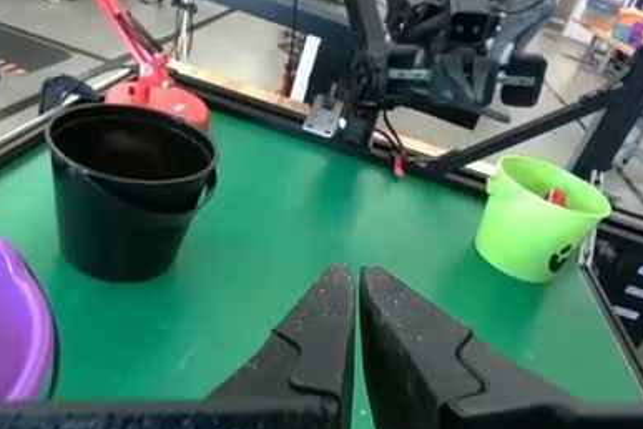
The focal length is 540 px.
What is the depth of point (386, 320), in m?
0.082
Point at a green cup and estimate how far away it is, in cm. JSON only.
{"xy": [530, 230], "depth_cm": 64.6}
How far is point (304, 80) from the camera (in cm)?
119.6
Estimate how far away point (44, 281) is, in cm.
45.3
